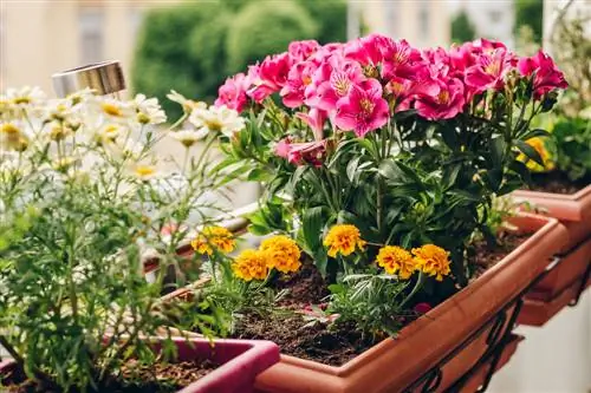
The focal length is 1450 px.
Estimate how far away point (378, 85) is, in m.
1.76
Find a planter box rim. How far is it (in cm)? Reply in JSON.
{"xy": [437, 309], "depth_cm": 181.7}
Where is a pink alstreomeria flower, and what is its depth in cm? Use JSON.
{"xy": [363, 109], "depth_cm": 175.6}
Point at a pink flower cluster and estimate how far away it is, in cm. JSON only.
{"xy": [382, 82], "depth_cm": 180.8}
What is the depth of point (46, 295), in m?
1.49
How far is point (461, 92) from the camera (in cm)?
188.6
